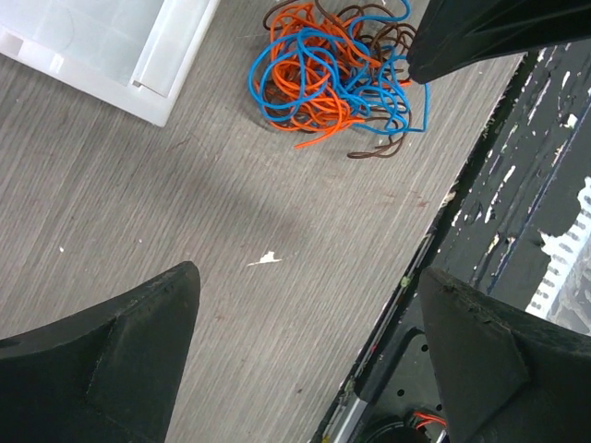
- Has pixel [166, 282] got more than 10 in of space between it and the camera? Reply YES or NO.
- NO.
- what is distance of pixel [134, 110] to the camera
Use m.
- Around 0.203 m.
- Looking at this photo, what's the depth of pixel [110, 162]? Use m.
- Around 0.247 m.
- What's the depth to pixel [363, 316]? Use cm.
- Around 29.9 cm.
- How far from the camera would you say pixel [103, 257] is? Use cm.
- Around 25.5 cm.
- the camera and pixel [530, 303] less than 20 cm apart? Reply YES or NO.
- NO.
